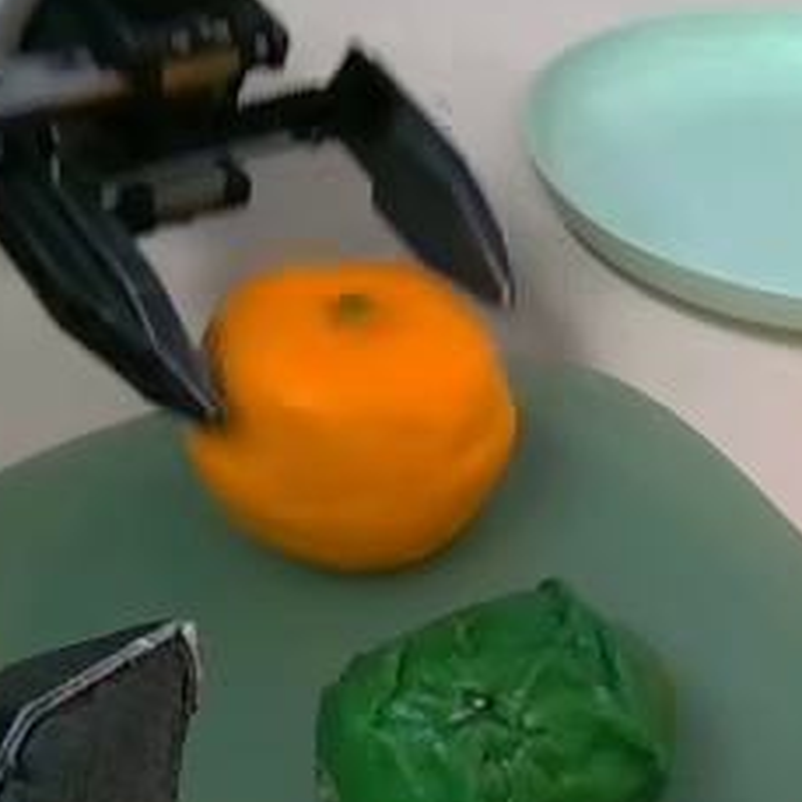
**To swap the round orange fruit near (358, 450) and the bumpy green ball near (499, 740), which way should someone at the camera slide the bumpy green ball near (499, 740), right or left?**
Left

**If the wrist rolled 180 degrees so the camera is upside down, would the bumpy green ball near (499, 740) show up to the left or right of the round orange fruit near (358, 450)?**
Left

